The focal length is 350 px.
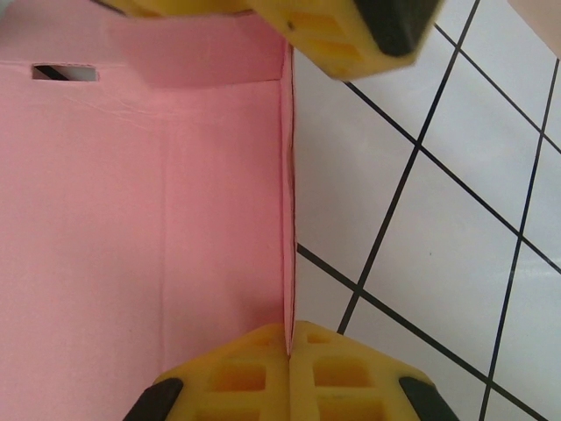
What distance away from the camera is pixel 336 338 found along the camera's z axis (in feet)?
0.26

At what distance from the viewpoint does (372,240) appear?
0.18 m

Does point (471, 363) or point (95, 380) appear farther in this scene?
point (471, 363)

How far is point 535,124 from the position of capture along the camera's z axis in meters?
0.27

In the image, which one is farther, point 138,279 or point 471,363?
point 471,363

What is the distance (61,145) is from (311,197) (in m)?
0.11

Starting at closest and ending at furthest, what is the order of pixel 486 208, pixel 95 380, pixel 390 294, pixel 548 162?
1. pixel 95 380
2. pixel 390 294
3. pixel 486 208
4. pixel 548 162

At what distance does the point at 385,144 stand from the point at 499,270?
110 mm

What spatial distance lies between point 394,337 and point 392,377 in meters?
0.12

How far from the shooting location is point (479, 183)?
0.23 metres

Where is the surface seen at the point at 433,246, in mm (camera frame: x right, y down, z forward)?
(88, 18, 198)

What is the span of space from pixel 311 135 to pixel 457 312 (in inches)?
5.05

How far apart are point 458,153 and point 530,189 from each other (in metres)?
0.07

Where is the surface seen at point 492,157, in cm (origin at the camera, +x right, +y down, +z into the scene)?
(14.8, -4.0, 23.9)

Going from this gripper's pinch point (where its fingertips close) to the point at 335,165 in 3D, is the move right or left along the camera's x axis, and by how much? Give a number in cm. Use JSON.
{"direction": "right", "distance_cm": 2.7}

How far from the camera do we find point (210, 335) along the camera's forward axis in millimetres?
116

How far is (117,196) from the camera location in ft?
0.41

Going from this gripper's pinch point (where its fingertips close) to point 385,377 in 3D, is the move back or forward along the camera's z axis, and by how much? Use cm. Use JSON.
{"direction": "back", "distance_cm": 3.0}

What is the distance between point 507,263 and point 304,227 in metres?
0.15

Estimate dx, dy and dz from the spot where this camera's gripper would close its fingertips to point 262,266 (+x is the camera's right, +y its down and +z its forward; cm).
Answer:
(-0.8, -1.7, 2.5)

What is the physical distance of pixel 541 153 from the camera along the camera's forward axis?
266 mm

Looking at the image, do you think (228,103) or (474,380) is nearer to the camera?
(228,103)

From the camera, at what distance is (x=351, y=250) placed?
6.83 inches

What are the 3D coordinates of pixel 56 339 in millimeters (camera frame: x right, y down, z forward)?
(-76, 42, 116)

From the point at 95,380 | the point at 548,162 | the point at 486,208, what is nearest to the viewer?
the point at 95,380

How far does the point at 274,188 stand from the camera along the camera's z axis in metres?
0.12

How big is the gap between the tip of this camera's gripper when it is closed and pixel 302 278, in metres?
0.07
